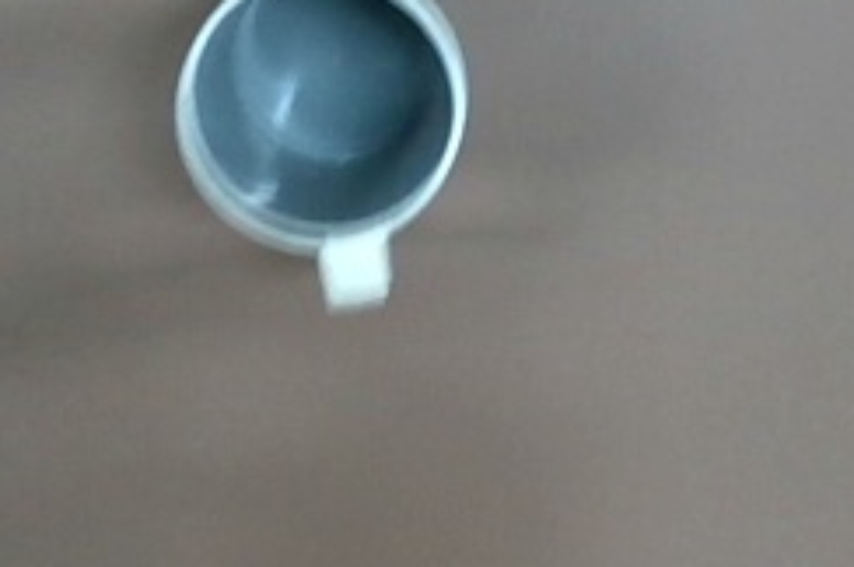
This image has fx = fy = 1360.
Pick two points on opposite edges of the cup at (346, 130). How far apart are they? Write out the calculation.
Physical size: about 8.9 cm
Edges: (190, 52), (443, 178)
Apparent size = sqrt((443 - 190)^2 + (178 - 52)^2) = 283 px
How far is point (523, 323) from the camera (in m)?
0.51
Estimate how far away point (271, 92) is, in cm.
47.6
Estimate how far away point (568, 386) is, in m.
0.51
